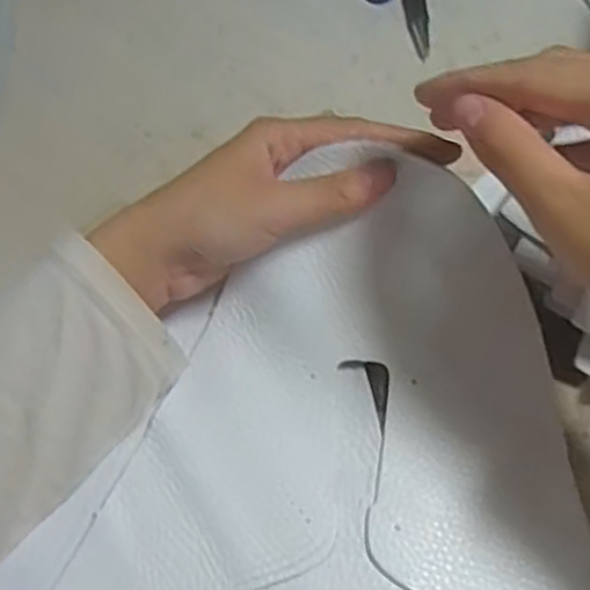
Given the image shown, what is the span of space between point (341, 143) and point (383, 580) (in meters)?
0.184

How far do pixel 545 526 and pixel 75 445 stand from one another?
0.205 metres

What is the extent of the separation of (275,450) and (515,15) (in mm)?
289

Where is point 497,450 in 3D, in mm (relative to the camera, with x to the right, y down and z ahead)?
(90, 69, 337)

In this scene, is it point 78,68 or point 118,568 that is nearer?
point 118,568

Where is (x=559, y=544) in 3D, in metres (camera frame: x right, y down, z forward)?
(0.113, 0.107, 0.323)

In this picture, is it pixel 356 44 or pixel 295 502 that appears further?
pixel 356 44

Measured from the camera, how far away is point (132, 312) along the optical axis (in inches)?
12.68

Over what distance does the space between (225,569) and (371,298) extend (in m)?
0.135

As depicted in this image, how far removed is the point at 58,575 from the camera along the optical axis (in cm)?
32.3

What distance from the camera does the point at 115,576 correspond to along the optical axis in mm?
324

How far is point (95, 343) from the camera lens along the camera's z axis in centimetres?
31.8

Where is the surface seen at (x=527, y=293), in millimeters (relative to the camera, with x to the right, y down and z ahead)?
(103, 0, 341)

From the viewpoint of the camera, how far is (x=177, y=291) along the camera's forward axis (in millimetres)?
340

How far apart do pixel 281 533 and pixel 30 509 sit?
10.6 cm

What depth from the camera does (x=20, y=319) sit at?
309 mm

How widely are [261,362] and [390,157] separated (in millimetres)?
108

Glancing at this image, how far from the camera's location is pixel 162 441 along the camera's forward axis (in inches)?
13.67

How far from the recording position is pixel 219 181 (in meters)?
0.319

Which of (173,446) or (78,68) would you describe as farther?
(78,68)

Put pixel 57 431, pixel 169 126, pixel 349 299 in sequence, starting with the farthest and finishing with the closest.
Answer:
pixel 169 126 → pixel 349 299 → pixel 57 431

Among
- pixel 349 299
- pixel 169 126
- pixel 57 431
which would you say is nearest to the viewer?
pixel 57 431

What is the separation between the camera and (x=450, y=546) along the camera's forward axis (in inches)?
12.70
